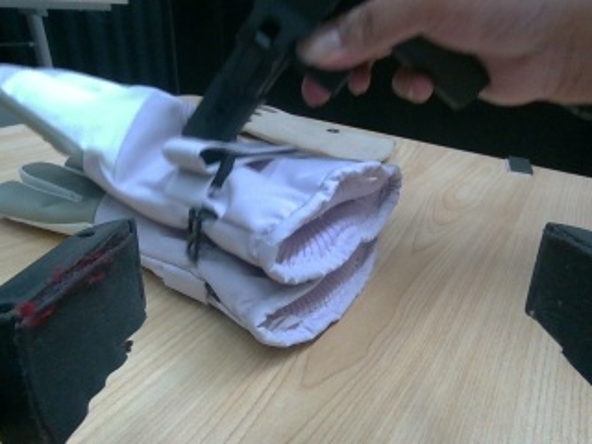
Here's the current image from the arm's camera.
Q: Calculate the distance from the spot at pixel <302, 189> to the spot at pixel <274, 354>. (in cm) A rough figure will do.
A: Somewhere around 7 cm.
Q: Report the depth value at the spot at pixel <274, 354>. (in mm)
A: Close to 175 mm.
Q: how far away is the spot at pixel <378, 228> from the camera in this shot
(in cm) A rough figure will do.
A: Estimated at 21 cm.
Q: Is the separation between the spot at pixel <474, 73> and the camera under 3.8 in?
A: No.
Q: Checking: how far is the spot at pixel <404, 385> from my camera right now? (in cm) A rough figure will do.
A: About 16 cm.
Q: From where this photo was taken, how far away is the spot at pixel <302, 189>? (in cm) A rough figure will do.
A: Looks like 17 cm.
